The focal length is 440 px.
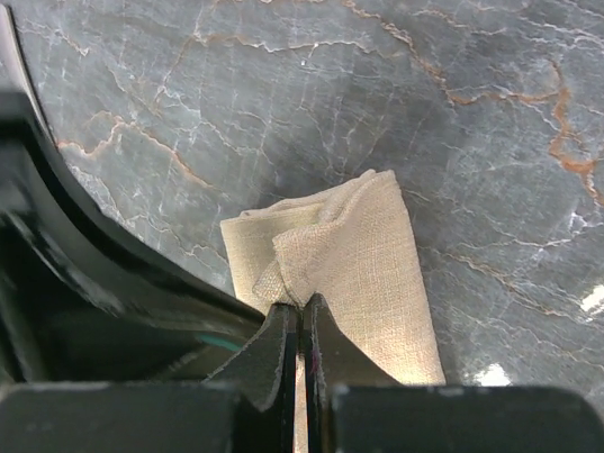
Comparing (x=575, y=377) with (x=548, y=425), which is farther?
(x=575, y=377)

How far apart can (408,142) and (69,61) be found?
228mm

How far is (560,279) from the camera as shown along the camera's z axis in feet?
0.524

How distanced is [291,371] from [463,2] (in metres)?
0.152

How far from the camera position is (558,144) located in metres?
0.156

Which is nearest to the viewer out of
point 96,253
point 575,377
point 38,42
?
point 96,253

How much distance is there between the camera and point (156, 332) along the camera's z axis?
0.390 ft

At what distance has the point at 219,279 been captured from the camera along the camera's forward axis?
24.1 cm

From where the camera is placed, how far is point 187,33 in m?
0.233

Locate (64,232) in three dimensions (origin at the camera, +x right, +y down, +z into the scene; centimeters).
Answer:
(-5.5, 0.1, 10.3)

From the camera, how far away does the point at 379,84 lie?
0.185 metres

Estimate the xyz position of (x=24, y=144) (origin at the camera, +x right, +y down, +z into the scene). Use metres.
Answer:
(-0.067, -0.020, 0.107)

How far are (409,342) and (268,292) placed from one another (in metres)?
0.065

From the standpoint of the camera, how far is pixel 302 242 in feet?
0.426

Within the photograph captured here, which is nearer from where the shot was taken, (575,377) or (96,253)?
(96,253)

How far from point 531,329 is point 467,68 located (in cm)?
10.4

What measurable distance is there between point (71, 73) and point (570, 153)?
28.3 centimetres

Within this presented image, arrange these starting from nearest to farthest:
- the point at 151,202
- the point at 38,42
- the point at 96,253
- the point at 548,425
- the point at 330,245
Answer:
the point at 548,425, the point at 96,253, the point at 330,245, the point at 151,202, the point at 38,42

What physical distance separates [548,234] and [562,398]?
5.75 inches

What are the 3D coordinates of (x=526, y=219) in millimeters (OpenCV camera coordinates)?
(85, -3, 163)

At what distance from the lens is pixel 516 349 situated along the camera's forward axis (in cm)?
17.0

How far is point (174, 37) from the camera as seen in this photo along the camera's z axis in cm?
23.7

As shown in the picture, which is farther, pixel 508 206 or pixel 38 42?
pixel 38 42
